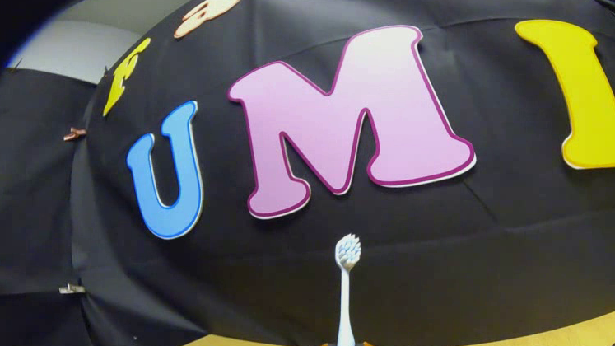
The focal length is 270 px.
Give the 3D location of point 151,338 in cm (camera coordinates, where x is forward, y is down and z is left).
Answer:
(58.9, 55.7, 54.5)

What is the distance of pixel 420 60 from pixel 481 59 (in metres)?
0.098

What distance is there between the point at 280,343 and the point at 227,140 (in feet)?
1.681

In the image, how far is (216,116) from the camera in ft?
1.656

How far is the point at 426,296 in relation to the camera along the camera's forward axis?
0.327 metres

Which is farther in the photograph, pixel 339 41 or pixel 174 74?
pixel 174 74

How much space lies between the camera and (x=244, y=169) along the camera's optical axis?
47.0cm

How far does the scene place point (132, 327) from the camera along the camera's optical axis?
594mm

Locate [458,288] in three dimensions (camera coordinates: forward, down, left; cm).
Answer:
(30.5, 18.4, -22.1)

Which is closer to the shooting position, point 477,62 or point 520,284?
point 520,284

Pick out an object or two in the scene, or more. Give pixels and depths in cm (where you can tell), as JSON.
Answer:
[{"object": "toothbrush", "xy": [346, 310]}, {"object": "black booth wall", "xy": [515, 253], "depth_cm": 26.9}]

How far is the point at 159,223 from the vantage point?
1.911ft

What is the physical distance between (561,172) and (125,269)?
1.140 m

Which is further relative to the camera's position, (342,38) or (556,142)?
(342,38)

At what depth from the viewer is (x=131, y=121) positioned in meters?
0.653

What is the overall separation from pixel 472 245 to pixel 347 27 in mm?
452

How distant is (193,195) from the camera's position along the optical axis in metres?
0.525

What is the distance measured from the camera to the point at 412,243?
0.343 metres
